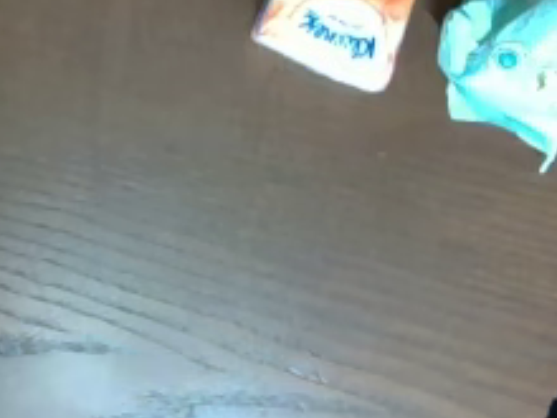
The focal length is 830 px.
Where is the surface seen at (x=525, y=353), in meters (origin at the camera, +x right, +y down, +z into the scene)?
(0.092, 0.054, 0.341)

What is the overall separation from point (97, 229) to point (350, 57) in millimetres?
120

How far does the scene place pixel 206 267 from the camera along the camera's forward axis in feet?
1.083

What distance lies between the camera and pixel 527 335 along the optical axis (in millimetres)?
340

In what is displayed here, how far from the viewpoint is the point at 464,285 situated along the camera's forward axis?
0.337 meters

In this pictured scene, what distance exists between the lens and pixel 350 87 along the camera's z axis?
32.5 centimetres

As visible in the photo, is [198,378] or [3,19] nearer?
[3,19]

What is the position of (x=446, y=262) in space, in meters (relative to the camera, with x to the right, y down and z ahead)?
(0.063, 0.019, 0.335)

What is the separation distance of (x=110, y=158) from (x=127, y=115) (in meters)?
0.019

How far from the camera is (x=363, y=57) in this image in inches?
11.43

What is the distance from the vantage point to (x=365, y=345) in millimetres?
337

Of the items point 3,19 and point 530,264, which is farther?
point 530,264

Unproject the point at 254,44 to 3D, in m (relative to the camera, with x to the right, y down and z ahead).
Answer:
(-0.010, -0.065, 0.320)

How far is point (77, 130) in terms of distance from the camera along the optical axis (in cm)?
32.0

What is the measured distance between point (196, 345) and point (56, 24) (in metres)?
0.140

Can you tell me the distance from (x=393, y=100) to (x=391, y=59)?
34 mm

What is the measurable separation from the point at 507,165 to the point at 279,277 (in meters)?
0.097

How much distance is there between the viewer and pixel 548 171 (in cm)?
33.3

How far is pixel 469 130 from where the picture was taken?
1.081 feet

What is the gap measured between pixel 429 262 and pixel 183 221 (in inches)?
3.79
